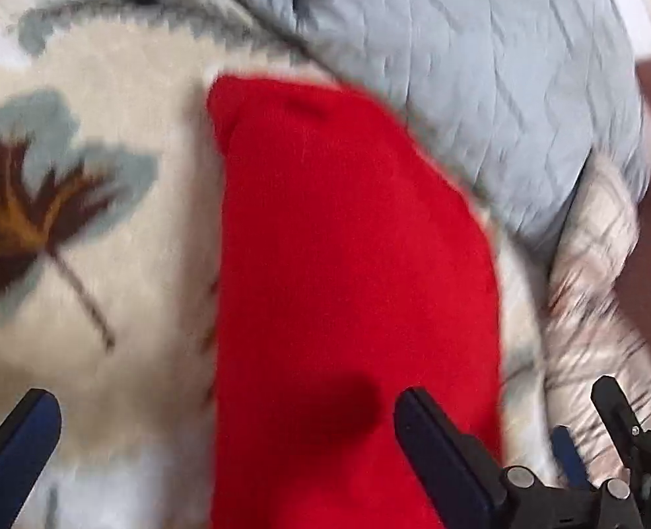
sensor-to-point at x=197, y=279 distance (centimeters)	16.5
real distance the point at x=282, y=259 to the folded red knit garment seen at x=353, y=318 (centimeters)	3.1
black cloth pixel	not in frame
